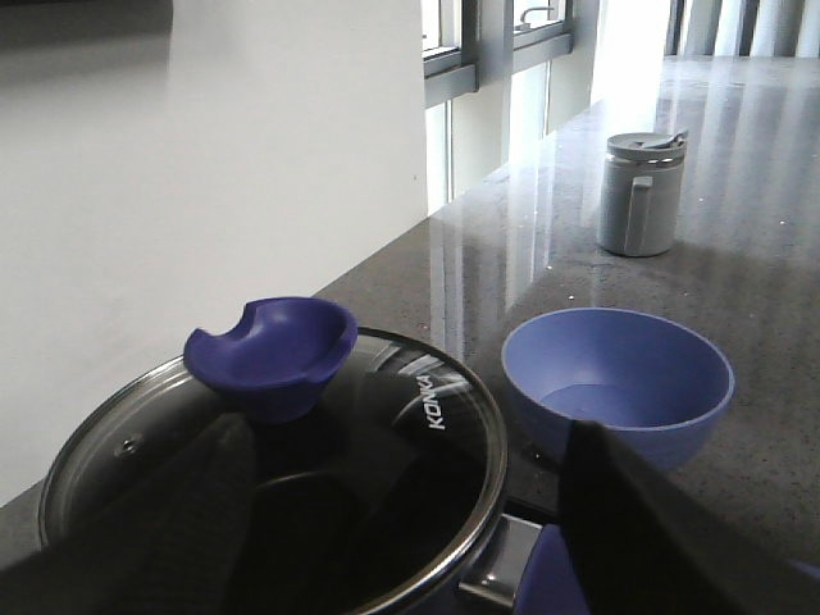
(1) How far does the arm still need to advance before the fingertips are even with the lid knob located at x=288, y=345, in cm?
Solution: 11.6cm
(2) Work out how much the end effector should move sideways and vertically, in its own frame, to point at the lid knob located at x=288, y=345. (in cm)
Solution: Left 4.4cm, down 3.3cm
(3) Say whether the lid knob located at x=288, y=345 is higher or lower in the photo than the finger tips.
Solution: Higher
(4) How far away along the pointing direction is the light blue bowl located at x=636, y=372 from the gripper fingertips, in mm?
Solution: 329mm
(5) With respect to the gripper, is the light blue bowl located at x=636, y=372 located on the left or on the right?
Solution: Right
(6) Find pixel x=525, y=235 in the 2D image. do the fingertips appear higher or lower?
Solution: Lower
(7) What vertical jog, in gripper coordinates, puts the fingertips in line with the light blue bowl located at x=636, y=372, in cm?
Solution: Down 16.2cm
